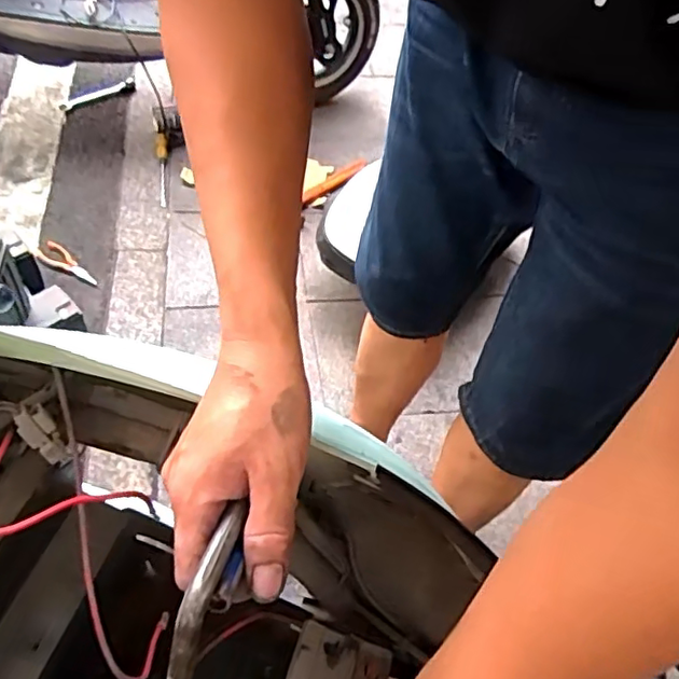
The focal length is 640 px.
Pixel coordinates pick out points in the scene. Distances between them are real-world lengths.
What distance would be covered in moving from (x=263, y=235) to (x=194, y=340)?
92.4 centimetres

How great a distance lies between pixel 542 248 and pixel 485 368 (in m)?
0.148

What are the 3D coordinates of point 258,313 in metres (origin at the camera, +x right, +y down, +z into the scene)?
(-0.042, -0.014, 0.329)

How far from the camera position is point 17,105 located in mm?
1575

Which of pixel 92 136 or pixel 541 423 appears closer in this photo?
pixel 541 423

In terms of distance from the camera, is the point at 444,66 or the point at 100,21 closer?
the point at 444,66

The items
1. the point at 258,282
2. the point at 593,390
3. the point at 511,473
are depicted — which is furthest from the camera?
the point at 511,473

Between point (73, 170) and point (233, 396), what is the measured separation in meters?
1.378

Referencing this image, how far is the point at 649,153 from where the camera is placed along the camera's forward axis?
1.501 feet

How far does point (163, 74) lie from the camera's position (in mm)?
1597

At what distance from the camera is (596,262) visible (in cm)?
50.9

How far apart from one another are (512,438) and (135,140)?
1.278 meters

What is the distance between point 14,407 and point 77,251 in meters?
1.045

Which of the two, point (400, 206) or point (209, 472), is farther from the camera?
point (400, 206)

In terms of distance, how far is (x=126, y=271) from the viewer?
134.3 cm

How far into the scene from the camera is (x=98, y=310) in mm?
1257

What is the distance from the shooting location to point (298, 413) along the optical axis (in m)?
0.322

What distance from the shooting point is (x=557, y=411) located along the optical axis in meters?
0.638

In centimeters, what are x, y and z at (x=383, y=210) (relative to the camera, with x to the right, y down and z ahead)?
(4.4, -13.4, 66.5)

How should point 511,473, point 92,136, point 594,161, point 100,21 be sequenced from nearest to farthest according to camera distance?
point 594,161 < point 511,473 < point 100,21 < point 92,136

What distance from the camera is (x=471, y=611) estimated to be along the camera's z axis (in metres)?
0.345

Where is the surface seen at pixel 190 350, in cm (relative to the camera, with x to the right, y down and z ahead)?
(-28.8, 2.1, 121.7)

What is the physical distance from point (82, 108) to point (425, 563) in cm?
154.8
